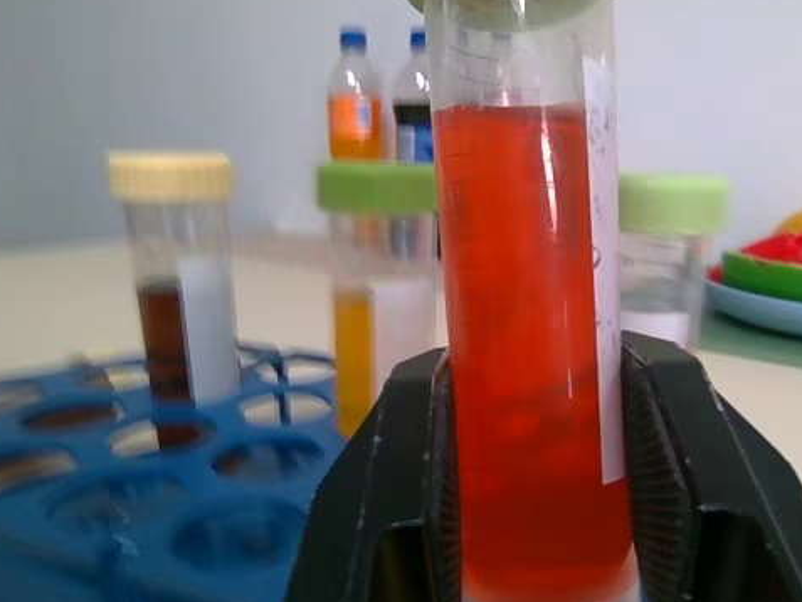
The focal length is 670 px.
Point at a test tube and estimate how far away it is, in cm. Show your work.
Position in the image: (174, 194)
Edges: (170, 153), (179, 400)
Apparent size = sqrt((179 - 170)^2 + (400 - 153)^2) = 247 px
Real size: about 7.7 cm
Depth = focal length * real size / apparent size = 670 * 7.7 / 247 = 20.9 cm
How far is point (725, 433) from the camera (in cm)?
7.3
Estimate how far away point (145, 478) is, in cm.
16.8
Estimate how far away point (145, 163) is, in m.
0.19
